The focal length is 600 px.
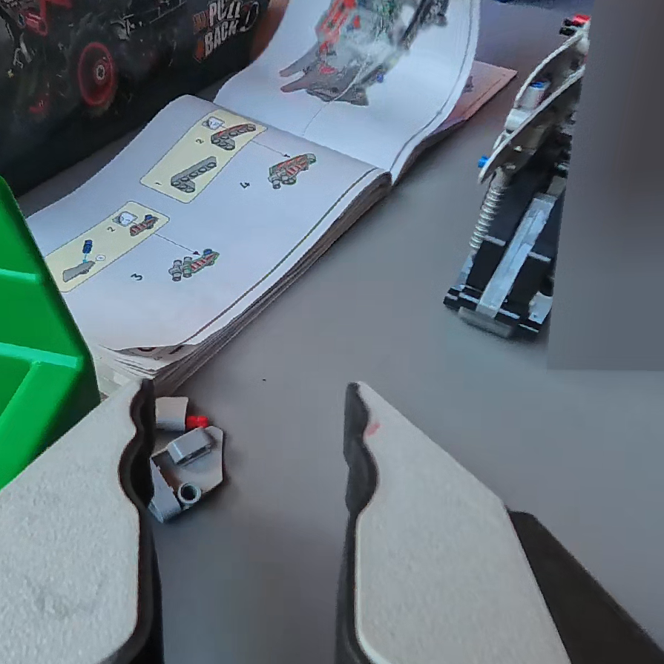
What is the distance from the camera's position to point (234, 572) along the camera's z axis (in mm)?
174

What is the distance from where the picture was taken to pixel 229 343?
0.817ft

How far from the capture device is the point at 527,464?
0.730 ft

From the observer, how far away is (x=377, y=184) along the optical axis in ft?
1.066

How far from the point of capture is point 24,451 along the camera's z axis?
13.9 cm

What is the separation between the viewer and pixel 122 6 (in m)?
0.327

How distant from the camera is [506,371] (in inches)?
10.15

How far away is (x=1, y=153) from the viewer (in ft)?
0.944

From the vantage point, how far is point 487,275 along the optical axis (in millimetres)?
245
